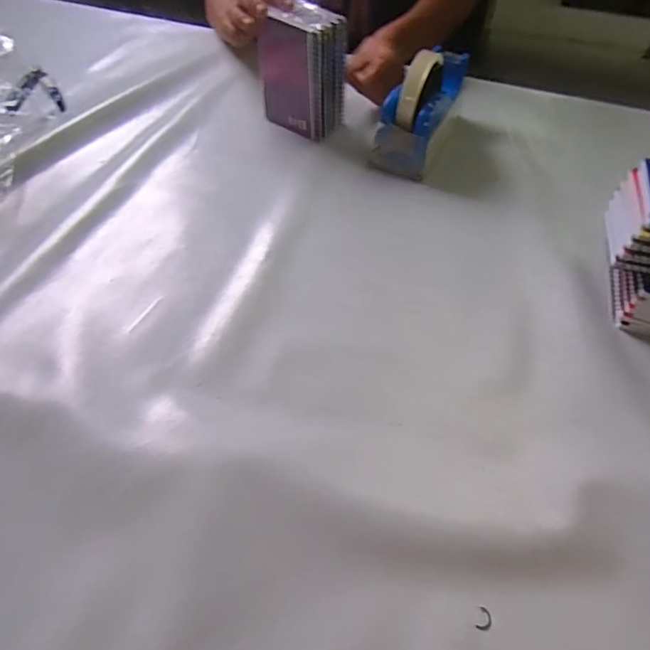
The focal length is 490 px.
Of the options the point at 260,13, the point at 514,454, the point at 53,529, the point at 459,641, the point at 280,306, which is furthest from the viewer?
the point at 260,13

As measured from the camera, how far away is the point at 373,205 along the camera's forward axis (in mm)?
563

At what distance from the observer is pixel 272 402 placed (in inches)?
15.93

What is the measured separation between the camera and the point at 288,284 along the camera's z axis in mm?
490

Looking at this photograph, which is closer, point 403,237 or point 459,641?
point 459,641

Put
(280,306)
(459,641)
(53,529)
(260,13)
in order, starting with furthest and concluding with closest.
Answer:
1. (260,13)
2. (280,306)
3. (53,529)
4. (459,641)

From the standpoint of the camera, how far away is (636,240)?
0.406 meters

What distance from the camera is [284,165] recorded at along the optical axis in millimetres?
599

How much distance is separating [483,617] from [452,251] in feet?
1.117

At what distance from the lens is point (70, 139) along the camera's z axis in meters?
0.595

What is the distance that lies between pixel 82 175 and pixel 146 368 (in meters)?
0.290

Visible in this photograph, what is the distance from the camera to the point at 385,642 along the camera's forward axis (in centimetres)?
30.7

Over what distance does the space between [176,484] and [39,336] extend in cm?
19.3

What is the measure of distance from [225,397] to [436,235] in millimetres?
291

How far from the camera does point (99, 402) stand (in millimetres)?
396

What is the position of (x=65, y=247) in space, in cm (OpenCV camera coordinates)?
(-26.7, -7.9, 50.3)

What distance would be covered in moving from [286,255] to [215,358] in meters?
0.144

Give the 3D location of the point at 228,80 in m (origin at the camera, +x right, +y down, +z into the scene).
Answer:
(-0.138, -0.351, 0.702)

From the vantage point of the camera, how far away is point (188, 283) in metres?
0.481

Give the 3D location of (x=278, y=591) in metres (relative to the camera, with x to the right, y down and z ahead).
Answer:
(-0.030, 0.174, 0.320)

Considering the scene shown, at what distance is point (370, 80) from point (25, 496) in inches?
22.81

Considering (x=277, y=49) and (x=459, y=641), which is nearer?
(x=459, y=641)

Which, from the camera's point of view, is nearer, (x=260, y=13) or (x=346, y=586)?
(x=346, y=586)
